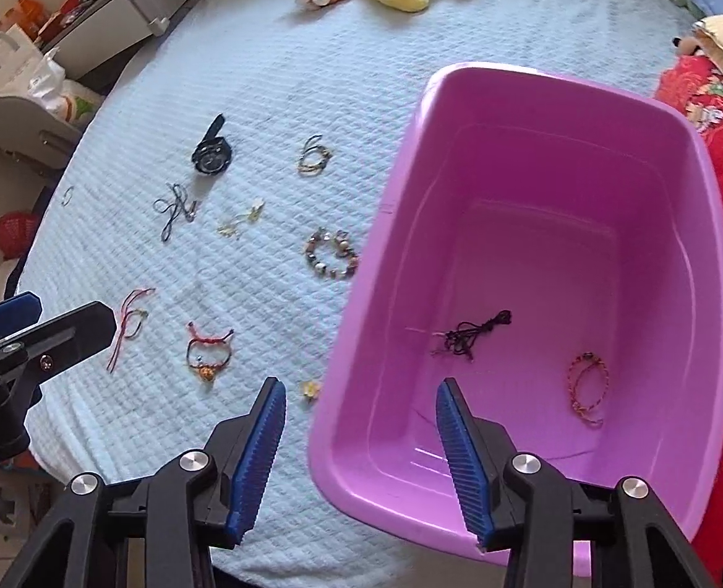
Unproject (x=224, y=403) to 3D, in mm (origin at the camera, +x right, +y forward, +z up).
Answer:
(-166, 426, -131)

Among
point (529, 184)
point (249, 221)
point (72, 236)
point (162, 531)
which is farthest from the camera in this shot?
point (72, 236)

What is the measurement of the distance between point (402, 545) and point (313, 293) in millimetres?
299

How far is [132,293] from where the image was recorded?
1.738ft

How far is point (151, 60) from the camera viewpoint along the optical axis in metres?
0.84

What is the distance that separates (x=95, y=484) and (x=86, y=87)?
1392mm

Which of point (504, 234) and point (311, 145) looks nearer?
point (504, 234)

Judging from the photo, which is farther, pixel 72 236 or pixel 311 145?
pixel 72 236

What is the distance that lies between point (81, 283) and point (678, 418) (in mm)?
865

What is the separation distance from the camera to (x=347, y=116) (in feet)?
1.75

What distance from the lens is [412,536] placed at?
17.2cm

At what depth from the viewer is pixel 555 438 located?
12.74 inches

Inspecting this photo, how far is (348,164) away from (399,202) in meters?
0.28

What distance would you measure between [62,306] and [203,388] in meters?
0.43

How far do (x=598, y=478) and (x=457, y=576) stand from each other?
169 millimetres

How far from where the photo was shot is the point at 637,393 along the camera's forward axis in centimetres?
26.3

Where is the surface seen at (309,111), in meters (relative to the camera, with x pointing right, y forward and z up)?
(-0.083, 0.560, 0.294)

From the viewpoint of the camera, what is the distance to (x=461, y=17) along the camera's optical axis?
570 mm

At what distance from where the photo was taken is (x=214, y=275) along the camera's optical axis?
0.49 metres

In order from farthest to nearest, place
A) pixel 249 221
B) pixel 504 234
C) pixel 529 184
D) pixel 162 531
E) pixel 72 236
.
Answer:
pixel 72 236
pixel 249 221
pixel 504 234
pixel 529 184
pixel 162 531

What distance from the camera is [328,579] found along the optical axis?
32.3cm

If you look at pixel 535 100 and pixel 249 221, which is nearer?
pixel 535 100

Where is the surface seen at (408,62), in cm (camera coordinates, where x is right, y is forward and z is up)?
(7.8, 54.7, 38.6)
